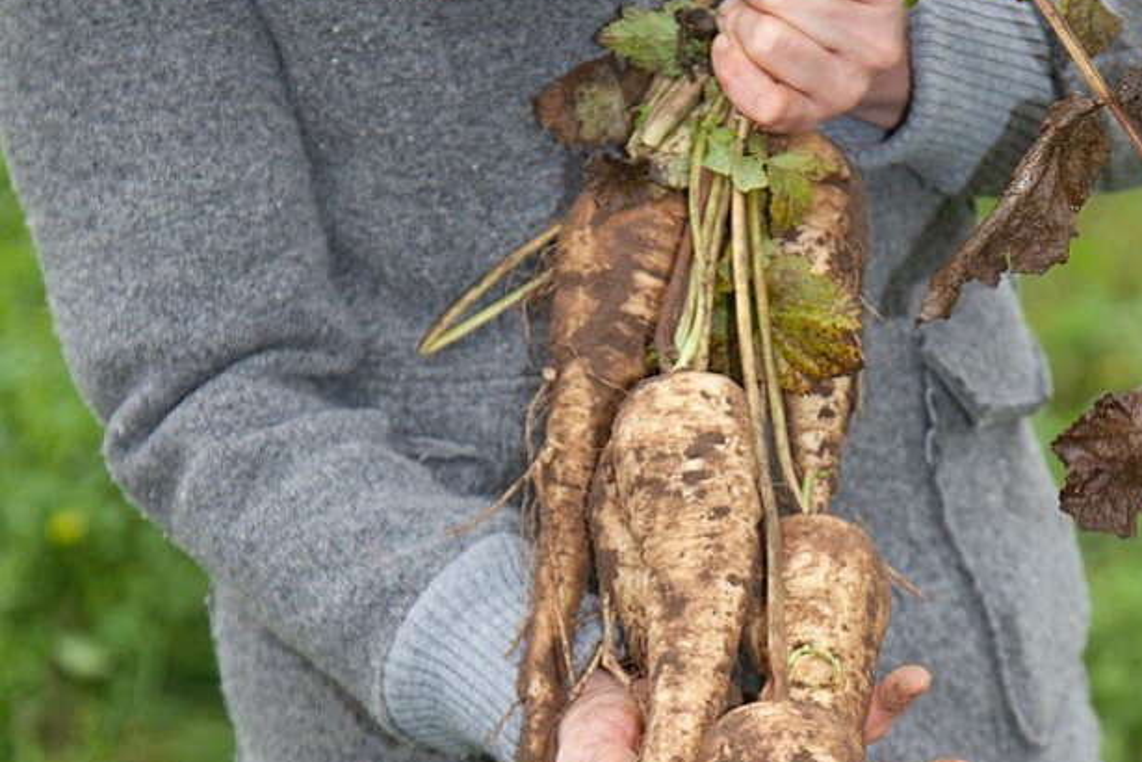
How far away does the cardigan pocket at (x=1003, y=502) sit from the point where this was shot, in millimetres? 1589 mm
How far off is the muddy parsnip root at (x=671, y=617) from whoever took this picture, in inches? 56.9 in
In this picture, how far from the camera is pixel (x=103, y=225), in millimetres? 1445 mm
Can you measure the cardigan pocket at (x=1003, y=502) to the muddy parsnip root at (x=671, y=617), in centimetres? 22.7 cm
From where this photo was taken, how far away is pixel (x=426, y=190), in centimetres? 150.1 cm
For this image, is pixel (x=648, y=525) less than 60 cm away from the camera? no
